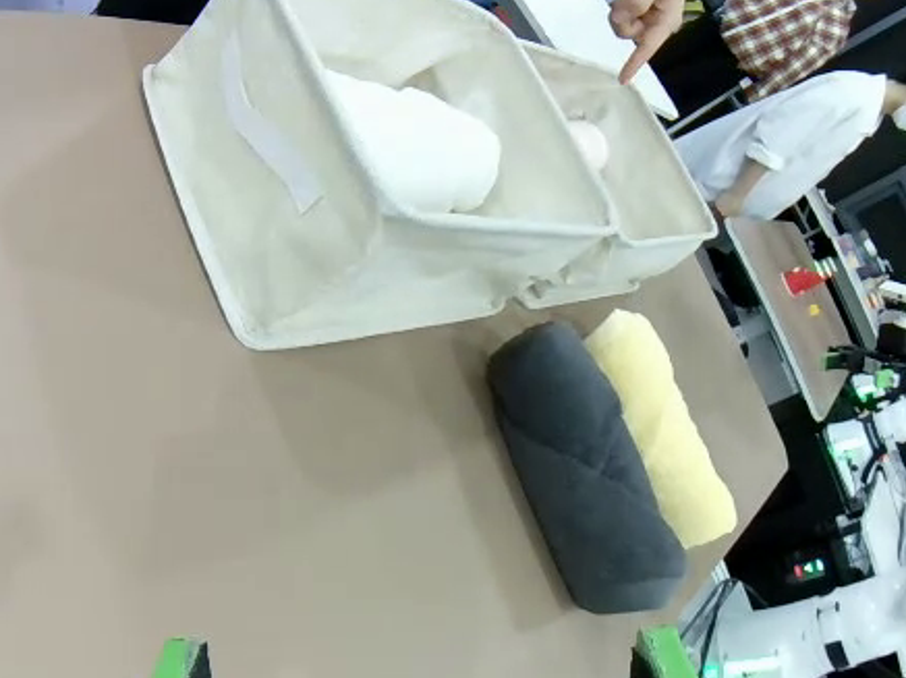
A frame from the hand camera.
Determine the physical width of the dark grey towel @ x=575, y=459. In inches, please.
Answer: approximately 3.3 inches
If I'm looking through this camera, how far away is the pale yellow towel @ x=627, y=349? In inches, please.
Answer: approximately 25.2 inches
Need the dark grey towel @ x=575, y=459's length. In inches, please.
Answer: approximately 8.4 inches
